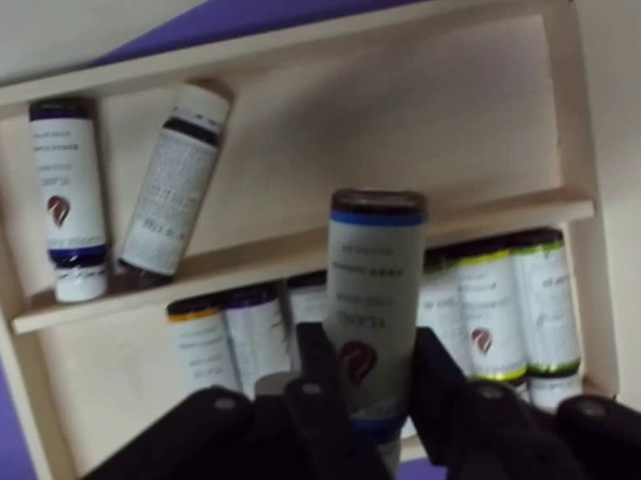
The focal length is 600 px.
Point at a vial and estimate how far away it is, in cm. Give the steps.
Location: (374, 279)
Opposite edges: (326, 313), (415, 319)
Span in the image = sqrt((415 - 326)^2 + (319 - 313)^2) = 89 px
True span: about 2.3 cm
Distance = focal length * true span / span in the image = 600 * 2.3 / 89 = 15.5 cm
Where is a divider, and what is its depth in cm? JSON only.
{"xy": [240, 269], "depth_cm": 24.7}
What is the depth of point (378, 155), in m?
0.26
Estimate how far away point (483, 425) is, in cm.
11.6
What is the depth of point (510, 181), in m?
0.27
